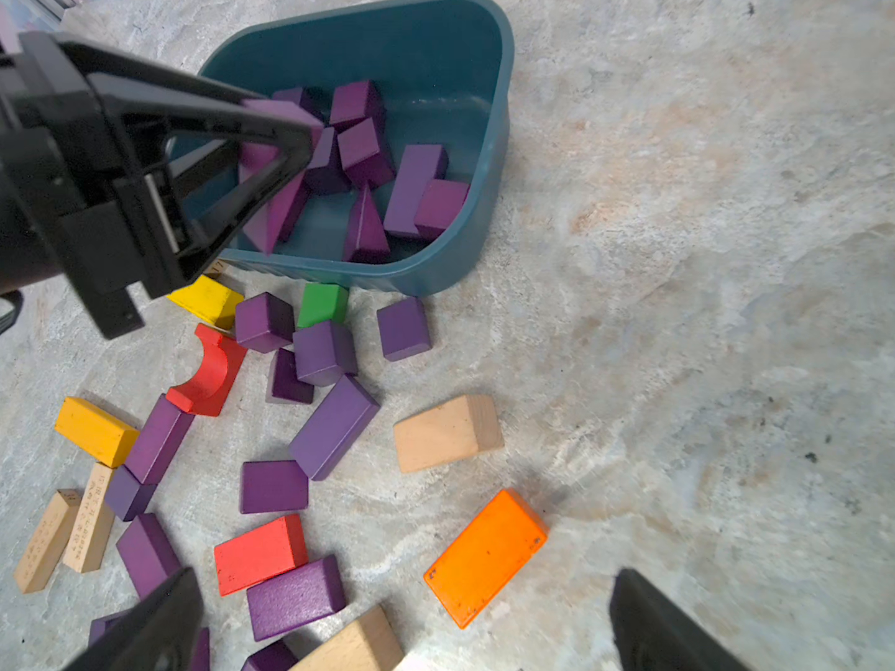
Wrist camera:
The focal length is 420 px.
Which of the red arch or the orange block near (484, 558) would a ball rolled straight from the camera at constant speed hit first, if aimed at each in turn?
1) the red arch
2) the orange block
2)

In image coordinates where y increases downward, which object has the smaller y value: the red arch or the orange block near (484, 558)?
1) the red arch
2) the orange block
1)

If this photo were flipped left to right, would the orange block near (484, 558) appear to the right or left of the red arch?
1) right
2) left
2)

Suppose a depth sensor's output is colored so far things are bright and near things are dark. Which of the orange block near (484, 558) or the red arch shows up brighter?
1) the orange block
2) the red arch
2)

One person says the yellow block near (206, 301) is left of the orange block near (484, 558) in the camera view; another says right. Which word did the correct person use: right or left?
1) left
2) right
1)

